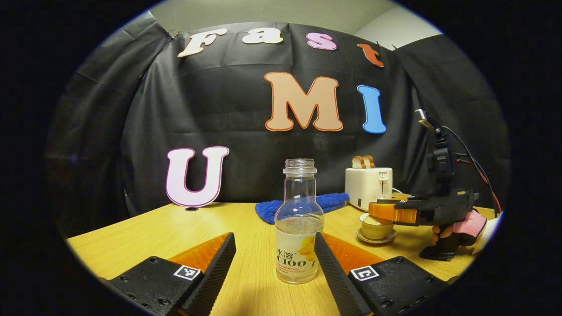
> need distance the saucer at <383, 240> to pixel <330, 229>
approx 15.3 centimeters
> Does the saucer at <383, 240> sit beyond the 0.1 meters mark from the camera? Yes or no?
Yes
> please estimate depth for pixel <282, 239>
The camera is 15.0 centimeters from pixel <282, 239>.
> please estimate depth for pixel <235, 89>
About 63.7 centimeters.
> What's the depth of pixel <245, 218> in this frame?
44.5 centimeters or so.
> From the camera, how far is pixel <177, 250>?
It's about 20.5 centimeters away.
